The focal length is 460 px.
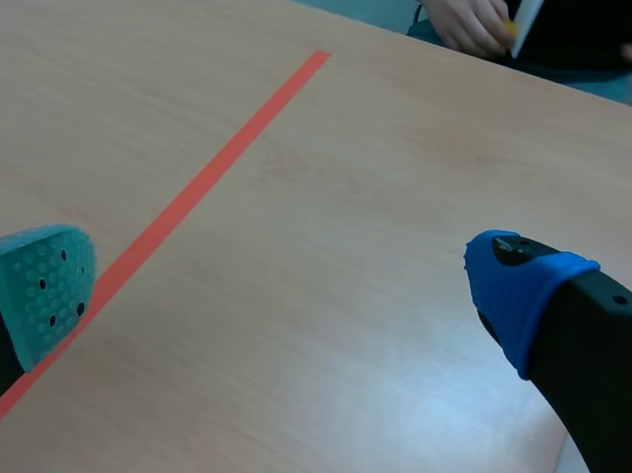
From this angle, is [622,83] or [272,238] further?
[622,83]

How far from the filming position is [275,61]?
0.534 m

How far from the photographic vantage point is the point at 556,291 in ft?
0.283

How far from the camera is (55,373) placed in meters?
0.302

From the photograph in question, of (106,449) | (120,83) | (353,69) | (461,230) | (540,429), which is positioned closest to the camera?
(106,449)

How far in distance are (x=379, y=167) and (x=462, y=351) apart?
0.626ft

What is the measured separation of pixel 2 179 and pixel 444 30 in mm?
557

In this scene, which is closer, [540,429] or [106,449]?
[106,449]

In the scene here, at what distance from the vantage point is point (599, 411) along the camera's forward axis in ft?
0.248

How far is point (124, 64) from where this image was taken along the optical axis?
0.512m

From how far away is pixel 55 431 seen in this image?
11.05 inches

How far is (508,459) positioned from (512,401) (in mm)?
39

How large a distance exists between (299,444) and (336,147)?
27.6 centimetres

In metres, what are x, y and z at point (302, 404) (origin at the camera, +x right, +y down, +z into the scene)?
(-0.009, 0.111, 0.301)

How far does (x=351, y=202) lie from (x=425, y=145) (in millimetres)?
113

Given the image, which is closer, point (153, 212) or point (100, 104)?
point (153, 212)

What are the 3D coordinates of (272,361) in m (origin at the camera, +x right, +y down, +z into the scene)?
(-0.030, 0.087, 0.317)

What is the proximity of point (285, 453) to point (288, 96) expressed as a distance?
1.176 feet

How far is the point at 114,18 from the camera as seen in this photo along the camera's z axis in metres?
0.568

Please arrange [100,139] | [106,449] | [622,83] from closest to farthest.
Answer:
[106,449] < [100,139] < [622,83]

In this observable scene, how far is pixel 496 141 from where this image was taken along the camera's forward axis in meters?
0.474

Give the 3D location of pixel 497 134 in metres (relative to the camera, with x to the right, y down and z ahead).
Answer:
(0.193, -0.109, 0.480)

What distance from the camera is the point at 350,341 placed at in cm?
33.0
